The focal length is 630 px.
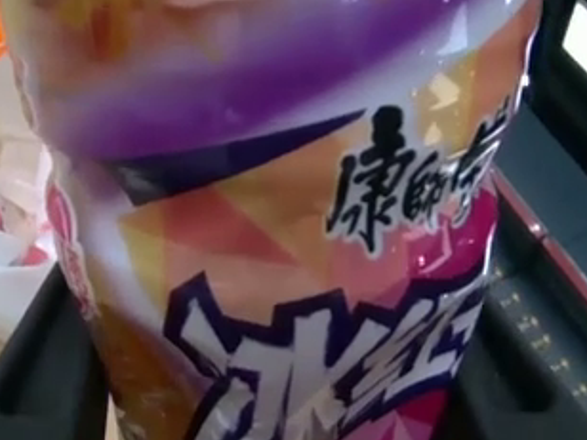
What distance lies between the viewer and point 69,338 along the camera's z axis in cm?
8.9

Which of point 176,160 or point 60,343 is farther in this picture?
point 60,343

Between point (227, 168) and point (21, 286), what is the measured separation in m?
0.189

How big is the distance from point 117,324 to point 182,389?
0.012m

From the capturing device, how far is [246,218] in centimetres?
6.7

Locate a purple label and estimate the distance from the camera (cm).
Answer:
(323, 271), 7.0 cm

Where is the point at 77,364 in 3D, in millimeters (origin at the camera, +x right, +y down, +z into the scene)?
(-31, 21, 84)

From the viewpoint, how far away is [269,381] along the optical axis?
75 millimetres

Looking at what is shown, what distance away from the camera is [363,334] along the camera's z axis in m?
0.074

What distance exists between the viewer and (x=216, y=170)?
0.064 m

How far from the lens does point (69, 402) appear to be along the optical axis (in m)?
0.078

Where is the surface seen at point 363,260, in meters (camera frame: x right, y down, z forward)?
(0.007, 0.005, 0.070)

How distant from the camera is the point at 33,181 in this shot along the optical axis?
0.349m

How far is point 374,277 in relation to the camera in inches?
2.80

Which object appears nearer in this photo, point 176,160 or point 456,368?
point 176,160

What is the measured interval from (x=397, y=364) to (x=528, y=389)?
0.023m

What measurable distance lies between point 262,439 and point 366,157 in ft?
0.126
